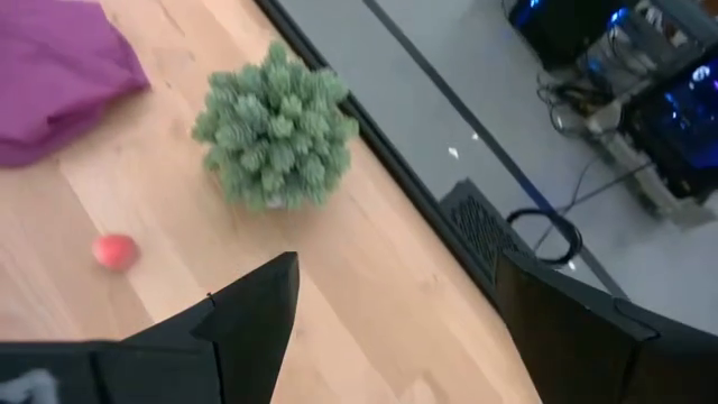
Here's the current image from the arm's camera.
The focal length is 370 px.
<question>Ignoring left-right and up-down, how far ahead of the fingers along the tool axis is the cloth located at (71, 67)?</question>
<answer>30.1 cm</answer>
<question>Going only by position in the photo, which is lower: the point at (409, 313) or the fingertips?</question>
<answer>the point at (409, 313)</answer>
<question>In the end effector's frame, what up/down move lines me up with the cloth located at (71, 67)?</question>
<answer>up by 5.7 cm</answer>
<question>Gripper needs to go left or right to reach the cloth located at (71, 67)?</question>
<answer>left</answer>
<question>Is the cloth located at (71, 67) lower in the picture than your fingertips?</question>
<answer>no</answer>
